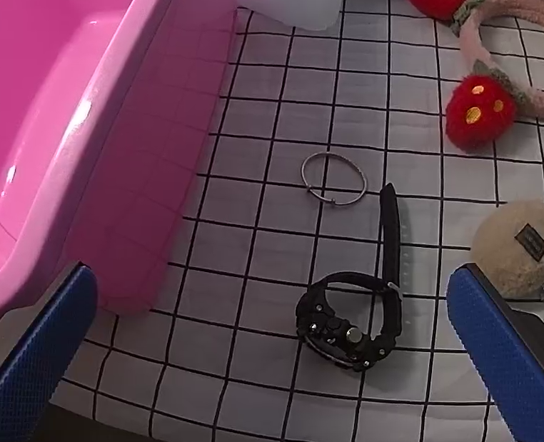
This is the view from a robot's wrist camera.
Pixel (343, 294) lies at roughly 32 cm from the camera.
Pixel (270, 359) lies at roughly 31 cm from the camera.
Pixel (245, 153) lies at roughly 36 cm from the camera.
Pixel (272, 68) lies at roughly 39 cm from the camera.
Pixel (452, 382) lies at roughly 28 cm from the camera.
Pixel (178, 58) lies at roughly 26 cm from the camera.
